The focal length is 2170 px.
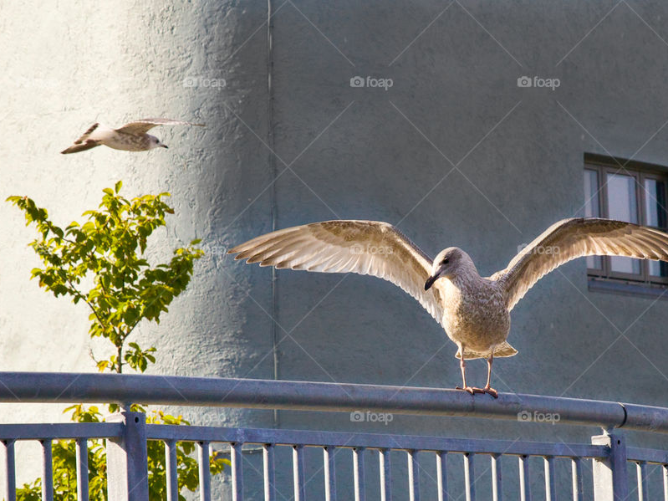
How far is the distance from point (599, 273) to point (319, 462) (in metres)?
5.54

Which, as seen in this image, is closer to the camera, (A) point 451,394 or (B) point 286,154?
(A) point 451,394

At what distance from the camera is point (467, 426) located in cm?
1904

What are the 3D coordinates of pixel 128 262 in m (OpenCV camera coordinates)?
(-1.37, 0.08, 14.42)

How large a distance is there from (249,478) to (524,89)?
5630 millimetres

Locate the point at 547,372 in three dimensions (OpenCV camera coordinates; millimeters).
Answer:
(1966, 1125, 19950)

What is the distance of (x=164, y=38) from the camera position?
18.1 m

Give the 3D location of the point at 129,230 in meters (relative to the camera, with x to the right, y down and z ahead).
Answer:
(-1.36, -0.13, 14.37)

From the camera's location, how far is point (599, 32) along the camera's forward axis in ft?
71.8

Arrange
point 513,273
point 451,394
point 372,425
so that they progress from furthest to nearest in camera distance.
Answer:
point 372,425 → point 513,273 → point 451,394

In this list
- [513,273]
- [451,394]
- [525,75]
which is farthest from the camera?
[525,75]

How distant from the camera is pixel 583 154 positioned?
21.3m

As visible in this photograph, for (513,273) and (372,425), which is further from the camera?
(372,425)

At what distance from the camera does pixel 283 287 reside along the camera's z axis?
57.6 feet

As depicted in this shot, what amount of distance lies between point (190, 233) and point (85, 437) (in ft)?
37.0

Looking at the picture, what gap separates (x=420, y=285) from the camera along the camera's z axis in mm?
12878

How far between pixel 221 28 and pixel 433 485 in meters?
4.20

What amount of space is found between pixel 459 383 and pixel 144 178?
3.34m

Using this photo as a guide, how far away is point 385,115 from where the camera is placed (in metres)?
18.8

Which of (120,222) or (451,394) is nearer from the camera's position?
(451,394)

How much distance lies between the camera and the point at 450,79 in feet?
64.8

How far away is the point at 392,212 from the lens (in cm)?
1857

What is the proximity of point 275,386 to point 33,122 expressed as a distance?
12.8 m
